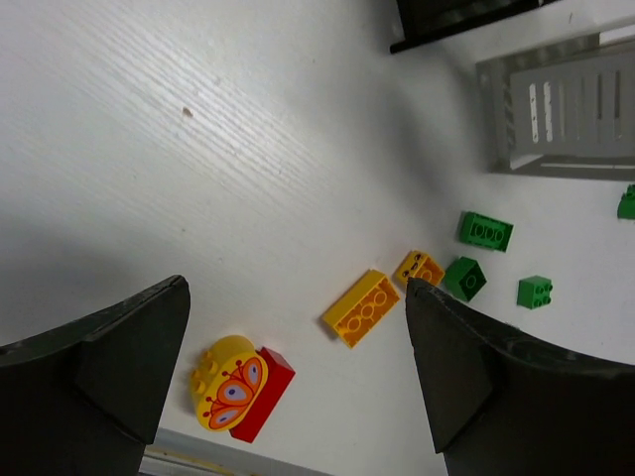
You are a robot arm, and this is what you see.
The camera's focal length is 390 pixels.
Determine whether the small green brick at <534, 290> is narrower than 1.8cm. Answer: Nope
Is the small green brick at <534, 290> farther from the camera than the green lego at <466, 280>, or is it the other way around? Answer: small green brick
